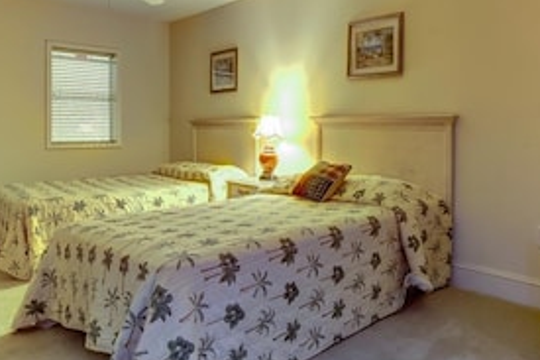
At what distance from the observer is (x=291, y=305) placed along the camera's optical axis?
229 cm

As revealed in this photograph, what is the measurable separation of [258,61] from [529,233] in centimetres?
318

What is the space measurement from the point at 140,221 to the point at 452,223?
1944 millimetres

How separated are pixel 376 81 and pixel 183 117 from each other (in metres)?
3.16

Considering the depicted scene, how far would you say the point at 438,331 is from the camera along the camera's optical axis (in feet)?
8.09

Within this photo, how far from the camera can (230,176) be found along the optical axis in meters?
4.85

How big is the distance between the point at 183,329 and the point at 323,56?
2.79m

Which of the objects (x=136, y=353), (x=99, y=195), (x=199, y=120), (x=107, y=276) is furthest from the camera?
(x=199, y=120)

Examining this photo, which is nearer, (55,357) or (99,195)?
(55,357)

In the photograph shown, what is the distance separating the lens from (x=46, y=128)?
18.6 feet

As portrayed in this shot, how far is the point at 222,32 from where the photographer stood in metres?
5.38

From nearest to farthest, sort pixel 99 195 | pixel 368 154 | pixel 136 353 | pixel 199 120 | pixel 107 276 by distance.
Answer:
pixel 136 353 < pixel 107 276 < pixel 368 154 < pixel 99 195 < pixel 199 120

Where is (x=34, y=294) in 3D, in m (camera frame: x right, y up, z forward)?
(-1.16, -0.57, 2.93)

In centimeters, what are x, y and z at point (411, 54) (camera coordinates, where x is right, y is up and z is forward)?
(107, 94, 328)

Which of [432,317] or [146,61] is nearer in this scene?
[432,317]

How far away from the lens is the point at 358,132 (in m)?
3.71

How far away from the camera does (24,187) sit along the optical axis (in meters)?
4.79

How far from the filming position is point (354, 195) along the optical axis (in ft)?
10.4

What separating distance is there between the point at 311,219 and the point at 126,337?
1055 mm

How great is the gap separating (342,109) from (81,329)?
92.0 inches

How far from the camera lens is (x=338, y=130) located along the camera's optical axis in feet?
12.8

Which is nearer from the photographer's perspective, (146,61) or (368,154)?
(368,154)

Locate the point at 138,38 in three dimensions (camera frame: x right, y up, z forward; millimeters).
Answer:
(-1493, 1759, 6101)
